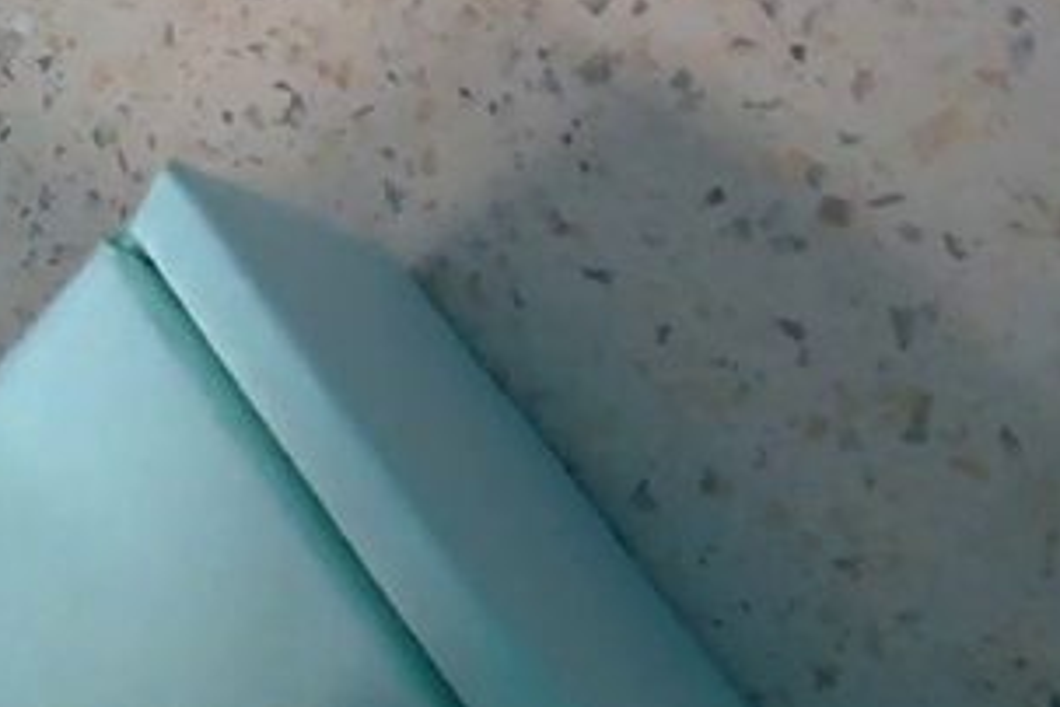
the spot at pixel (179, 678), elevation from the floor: 4.3 centimeters.
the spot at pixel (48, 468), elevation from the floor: 4.5 centimeters.
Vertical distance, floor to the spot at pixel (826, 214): 0.0 centimeters.
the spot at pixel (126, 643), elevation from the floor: 4.4 centimeters.
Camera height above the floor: 12.6 centimeters.
